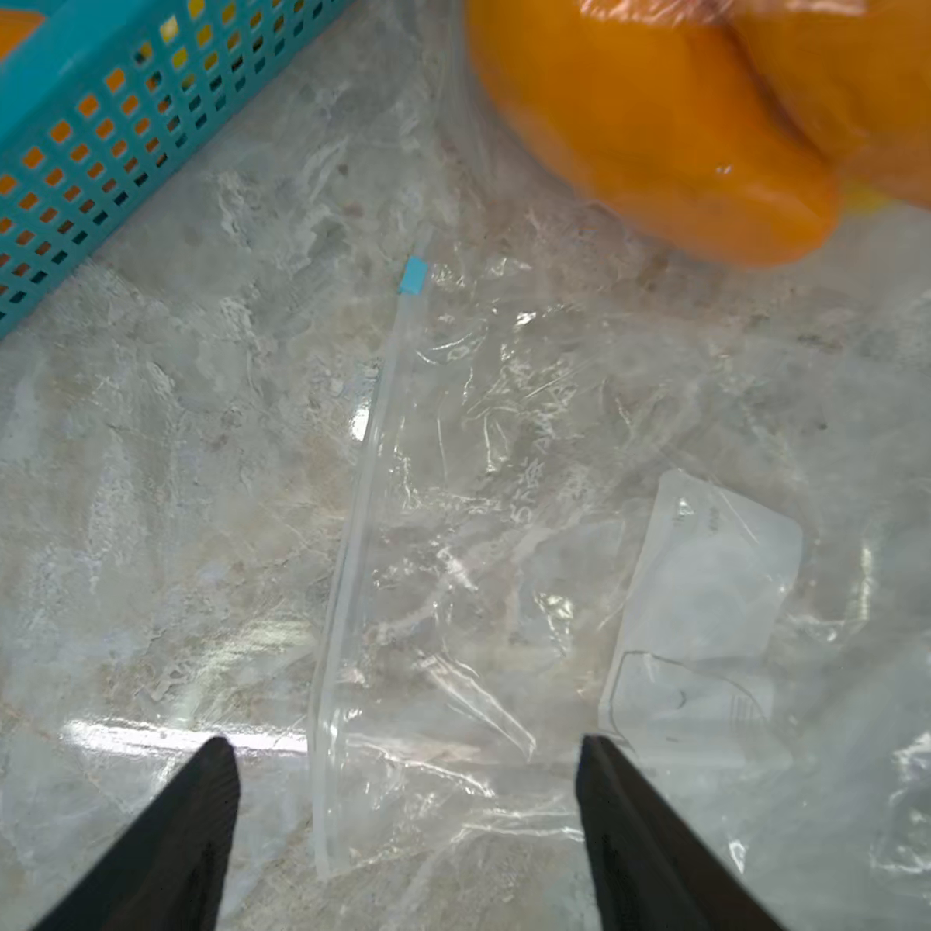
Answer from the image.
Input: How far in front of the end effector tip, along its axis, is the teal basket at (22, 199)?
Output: roughly 11.1 centimeters
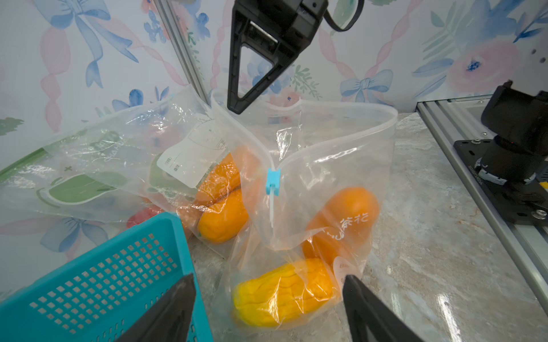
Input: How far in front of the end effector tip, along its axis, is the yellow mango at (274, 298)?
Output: roughly 6.8 centimeters
